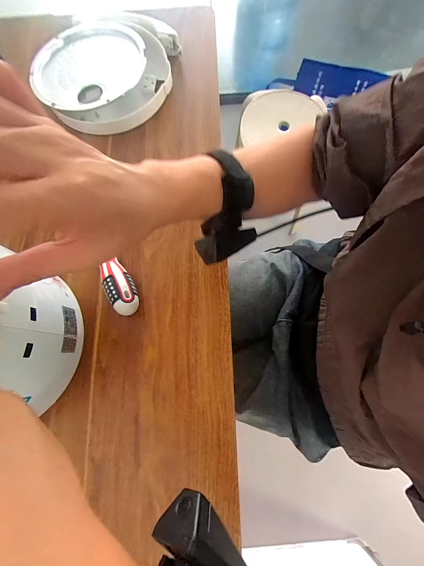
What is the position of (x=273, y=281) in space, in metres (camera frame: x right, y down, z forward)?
(0.099, -0.001, 0.415)

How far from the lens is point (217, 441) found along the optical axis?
11.64 inches

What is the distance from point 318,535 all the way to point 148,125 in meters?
1.26

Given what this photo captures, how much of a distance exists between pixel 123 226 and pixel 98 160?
0.132 ft

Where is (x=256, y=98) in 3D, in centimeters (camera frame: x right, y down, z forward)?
(13.3, -54.4, 77.5)

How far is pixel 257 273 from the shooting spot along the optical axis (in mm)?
429

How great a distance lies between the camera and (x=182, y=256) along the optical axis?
0.36 m

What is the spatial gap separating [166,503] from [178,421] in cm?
8.4

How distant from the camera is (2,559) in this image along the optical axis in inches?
3.19

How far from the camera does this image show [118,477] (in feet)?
0.94

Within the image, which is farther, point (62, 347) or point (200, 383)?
point (200, 383)

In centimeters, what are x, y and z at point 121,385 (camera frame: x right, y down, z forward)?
(-11.2, 12.8, 31.7)

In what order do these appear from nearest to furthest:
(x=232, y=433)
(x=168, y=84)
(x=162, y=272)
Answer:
(x=232, y=433) → (x=162, y=272) → (x=168, y=84)

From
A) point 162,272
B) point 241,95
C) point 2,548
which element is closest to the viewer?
point 2,548

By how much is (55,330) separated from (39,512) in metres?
0.19

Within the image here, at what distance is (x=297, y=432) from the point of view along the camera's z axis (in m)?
0.40

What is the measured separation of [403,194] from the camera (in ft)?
0.65

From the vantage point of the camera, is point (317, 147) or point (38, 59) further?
point (38, 59)

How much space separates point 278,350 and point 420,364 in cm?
19.3

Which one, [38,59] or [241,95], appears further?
[241,95]

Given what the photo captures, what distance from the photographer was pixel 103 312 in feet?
1.10

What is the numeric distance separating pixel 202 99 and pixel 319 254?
330 mm

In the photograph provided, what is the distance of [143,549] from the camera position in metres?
0.27
